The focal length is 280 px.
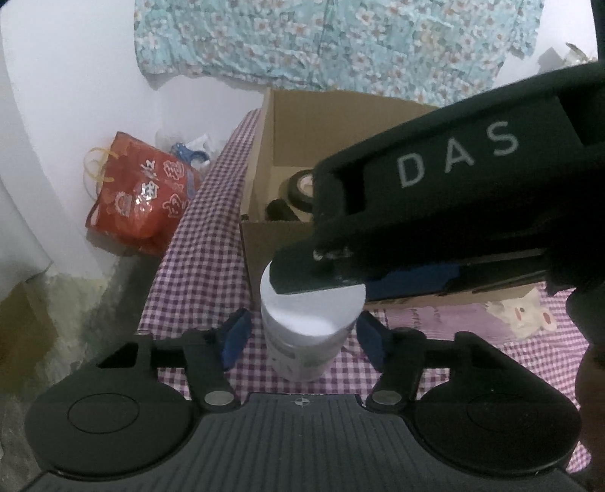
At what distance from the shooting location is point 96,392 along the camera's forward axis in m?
0.052

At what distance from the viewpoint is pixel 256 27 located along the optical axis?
63.9cm

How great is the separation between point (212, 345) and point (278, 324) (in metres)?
0.031

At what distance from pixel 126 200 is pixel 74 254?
0.328 metres

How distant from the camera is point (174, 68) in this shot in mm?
737

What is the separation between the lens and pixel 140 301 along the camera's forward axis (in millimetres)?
705

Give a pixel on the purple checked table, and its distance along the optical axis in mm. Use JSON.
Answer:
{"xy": [197, 273], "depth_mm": 247}

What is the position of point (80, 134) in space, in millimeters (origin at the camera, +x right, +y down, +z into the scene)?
(-561, -290, 502)

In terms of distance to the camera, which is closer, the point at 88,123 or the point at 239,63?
the point at 88,123

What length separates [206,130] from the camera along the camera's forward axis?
0.943 metres

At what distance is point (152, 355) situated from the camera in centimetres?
7.9

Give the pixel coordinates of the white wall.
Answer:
(76,76)

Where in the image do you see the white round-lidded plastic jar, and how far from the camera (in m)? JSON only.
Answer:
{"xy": [310, 322], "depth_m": 0.113}

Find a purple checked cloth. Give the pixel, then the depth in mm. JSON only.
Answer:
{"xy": [197, 242], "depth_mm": 269}

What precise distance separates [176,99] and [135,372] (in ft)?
3.437

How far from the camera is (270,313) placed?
4.47 inches

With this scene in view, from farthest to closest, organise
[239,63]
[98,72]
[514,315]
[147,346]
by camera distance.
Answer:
[239,63] → [98,72] → [514,315] → [147,346]

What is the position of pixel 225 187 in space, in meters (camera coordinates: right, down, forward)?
(-0.094, -0.074, 0.321)

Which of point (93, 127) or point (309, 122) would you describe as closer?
point (309, 122)

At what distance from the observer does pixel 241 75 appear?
2.533ft

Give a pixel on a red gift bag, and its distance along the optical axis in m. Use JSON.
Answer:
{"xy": [138, 193], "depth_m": 0.569}

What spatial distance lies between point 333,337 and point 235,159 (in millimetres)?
310
